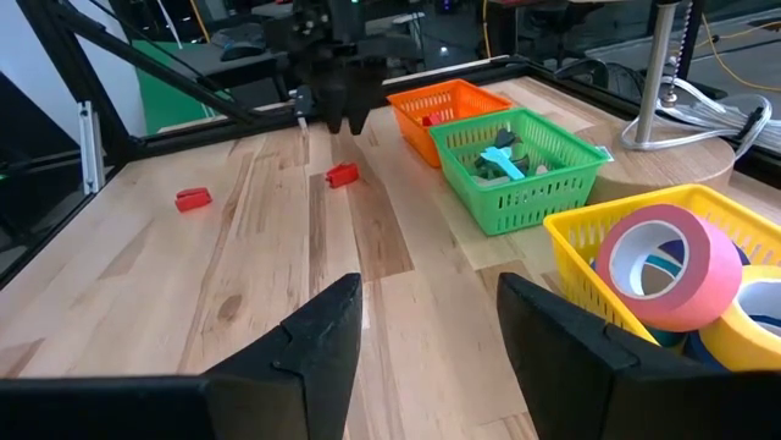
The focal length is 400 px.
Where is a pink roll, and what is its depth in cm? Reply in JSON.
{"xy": [692, 301], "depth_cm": 17.6}
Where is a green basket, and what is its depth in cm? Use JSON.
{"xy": [510, 205], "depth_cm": 32.2}
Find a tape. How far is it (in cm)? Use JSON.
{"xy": [741, 340], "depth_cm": 17.6}
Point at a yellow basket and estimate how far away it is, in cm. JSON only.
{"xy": [579, 226], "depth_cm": 26.2}
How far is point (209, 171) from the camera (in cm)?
57.4
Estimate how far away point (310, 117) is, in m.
0.688
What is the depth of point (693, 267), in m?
0.178
